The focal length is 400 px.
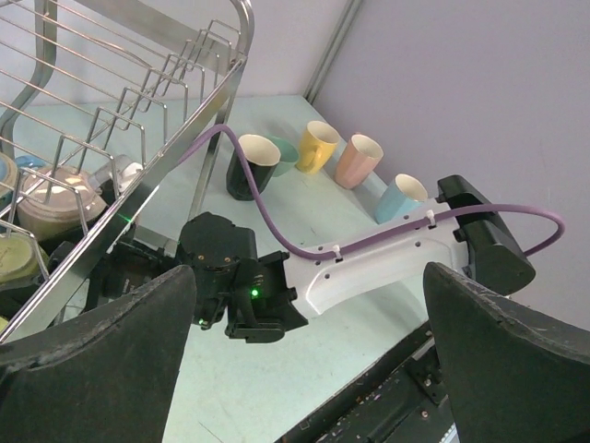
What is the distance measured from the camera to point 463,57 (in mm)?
855

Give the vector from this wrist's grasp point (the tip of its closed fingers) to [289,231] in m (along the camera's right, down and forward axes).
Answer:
(-0.016, 0.001, 0.629)

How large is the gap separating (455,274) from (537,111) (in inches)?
32.30

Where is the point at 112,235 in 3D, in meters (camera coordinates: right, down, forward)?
(-0.099, 0.008, 0.218)

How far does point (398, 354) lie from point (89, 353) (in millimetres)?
681

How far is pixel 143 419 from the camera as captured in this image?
0.104 metres

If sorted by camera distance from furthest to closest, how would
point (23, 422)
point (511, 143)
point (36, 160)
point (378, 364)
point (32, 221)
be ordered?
point (511, 143)
point (378, 364)
point (36, 160)
point (32, 221)
point (23, 422)

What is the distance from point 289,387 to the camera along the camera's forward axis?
57.2 cm

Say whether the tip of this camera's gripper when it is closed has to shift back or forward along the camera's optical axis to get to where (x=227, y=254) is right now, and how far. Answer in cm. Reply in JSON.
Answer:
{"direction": "forward", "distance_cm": 18.9}

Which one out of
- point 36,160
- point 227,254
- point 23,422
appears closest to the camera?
point 23,422

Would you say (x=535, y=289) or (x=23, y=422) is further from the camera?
(x=535, y=289)

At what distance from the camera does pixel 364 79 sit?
1.055 metres

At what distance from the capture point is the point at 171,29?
0.372 metres

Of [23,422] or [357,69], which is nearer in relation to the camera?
[23,422]

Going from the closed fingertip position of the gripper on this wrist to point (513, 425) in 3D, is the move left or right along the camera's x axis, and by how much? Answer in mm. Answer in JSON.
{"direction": "right", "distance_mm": 42}

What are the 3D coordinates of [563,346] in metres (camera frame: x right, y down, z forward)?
(0.048, 0.022, 0.068)

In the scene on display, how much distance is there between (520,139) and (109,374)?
90.9 centimetres

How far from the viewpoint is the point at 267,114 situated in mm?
1028

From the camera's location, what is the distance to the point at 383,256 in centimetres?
37.9

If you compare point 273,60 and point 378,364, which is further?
point 273,60

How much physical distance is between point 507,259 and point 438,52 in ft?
2.271

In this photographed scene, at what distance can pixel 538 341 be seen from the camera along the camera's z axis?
7.3 cm

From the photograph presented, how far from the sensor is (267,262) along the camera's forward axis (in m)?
0.412

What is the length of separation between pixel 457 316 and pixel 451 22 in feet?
3.036

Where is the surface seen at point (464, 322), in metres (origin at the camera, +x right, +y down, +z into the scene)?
(0.047, 0.028, 0.107)

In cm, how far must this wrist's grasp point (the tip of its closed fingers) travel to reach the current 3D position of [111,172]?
24.2

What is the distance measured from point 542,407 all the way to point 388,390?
0.611m
